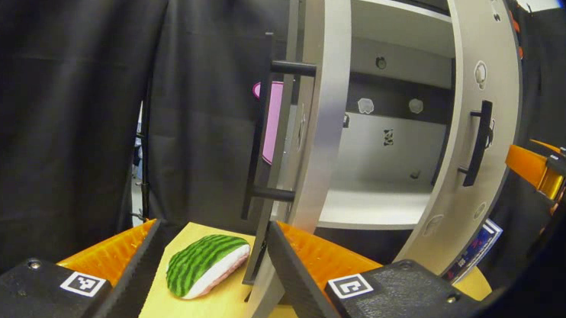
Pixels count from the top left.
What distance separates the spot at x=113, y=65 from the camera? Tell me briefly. Close to 40.9cm.
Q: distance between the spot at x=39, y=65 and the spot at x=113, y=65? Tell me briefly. roughly 19.8cm
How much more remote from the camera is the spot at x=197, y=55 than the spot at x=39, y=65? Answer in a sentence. I'd say 40.4cm.
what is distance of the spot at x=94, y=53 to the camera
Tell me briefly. Estimated at 33.9cm.
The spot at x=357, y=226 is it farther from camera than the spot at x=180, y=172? No
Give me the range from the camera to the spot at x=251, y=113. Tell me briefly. Looks like 69.1cm.
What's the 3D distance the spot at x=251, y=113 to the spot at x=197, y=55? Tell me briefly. Around 26.1cm, point to point.
